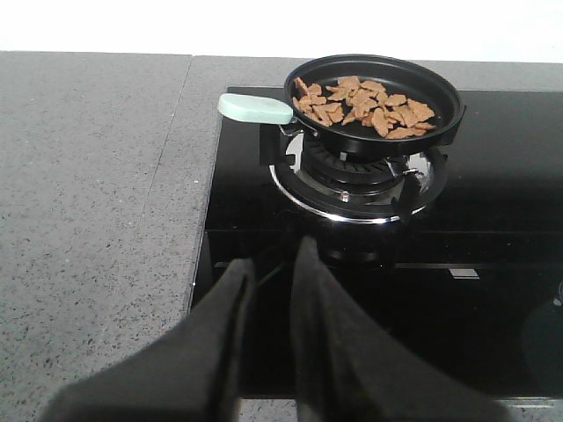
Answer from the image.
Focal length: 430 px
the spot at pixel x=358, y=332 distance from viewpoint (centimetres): 8
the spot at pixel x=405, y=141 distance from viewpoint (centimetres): 34
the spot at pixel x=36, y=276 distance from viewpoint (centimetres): 35
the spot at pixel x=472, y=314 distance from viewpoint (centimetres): 33
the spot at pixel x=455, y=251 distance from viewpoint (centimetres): 38
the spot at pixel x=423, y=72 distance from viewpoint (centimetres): 44
